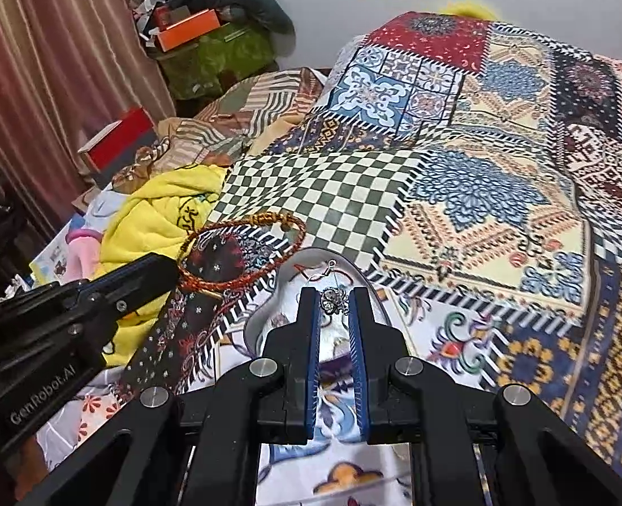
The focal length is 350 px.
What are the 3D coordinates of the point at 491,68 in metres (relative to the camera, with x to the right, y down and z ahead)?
(0.335, -0.335, 0.518)

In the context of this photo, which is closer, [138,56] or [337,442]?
[337,442]

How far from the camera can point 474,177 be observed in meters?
0.29

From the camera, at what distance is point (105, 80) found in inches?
55.09

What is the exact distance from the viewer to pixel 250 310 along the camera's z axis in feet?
0.94

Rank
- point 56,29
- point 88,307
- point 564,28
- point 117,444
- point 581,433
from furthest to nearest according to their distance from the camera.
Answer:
point 56,29 → point 564,28 → point 581,433 → point 88,307 → point 117,444

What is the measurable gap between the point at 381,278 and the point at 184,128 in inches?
34.65

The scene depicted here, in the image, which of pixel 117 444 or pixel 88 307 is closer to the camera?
pixel 117 444

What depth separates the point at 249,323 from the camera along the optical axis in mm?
243

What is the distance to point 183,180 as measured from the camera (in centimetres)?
53.4

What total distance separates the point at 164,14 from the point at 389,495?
1.80m

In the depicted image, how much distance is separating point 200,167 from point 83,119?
1.38 meters

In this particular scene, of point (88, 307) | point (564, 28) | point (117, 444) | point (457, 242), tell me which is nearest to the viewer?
point (117, 444)

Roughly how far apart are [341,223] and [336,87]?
1.164 feet

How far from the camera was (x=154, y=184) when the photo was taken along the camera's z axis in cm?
52.7

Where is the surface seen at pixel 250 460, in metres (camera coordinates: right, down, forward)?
(-0.012, 0.041, 0.059)

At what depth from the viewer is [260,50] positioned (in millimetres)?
1525

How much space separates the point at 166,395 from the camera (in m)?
0.07

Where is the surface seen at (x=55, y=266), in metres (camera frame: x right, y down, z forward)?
(-0.691, 0.057, 0.763)

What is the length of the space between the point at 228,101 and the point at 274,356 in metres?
1.16

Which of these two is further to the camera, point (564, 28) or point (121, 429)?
point (564, 28)

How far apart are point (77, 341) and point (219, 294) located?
217mm

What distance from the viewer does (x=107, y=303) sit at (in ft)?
0.42
